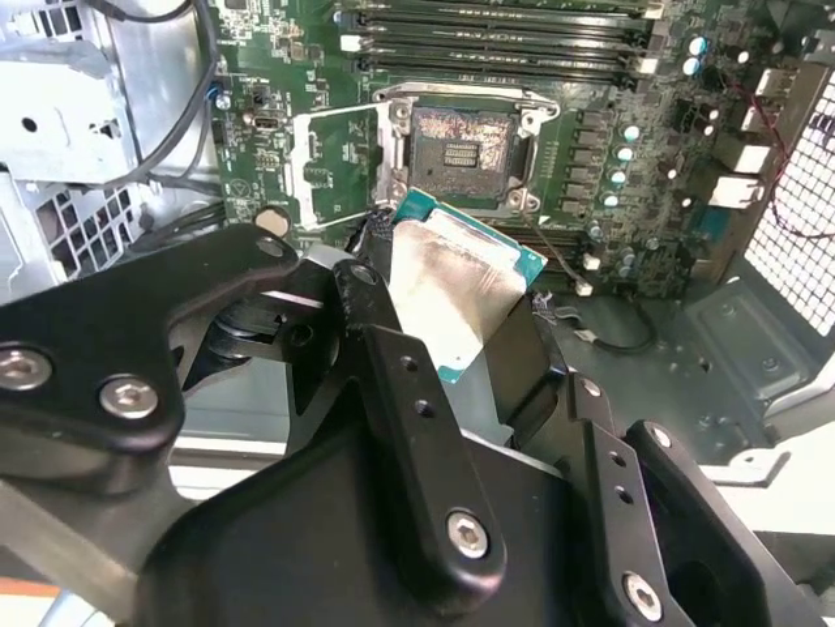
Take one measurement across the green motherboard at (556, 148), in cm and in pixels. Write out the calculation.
True size ≈ 29.0 cm
Endpoints: (218, 148), (746, 148)
Apparent size = 746 - 218 = 528 px
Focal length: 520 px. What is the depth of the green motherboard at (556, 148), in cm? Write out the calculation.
Distance from the camera = focal length * true size / apparent size = 520 * 29.0 / 528 = 28.6 cm
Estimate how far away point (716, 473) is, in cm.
23.2
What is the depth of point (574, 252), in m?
0.331
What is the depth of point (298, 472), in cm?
6.7
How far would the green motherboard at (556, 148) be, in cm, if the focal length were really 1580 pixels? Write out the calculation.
Distance from the camera = focal length * true size / apparent size = 1580 * 29.0 / 528 = 86.8 cm
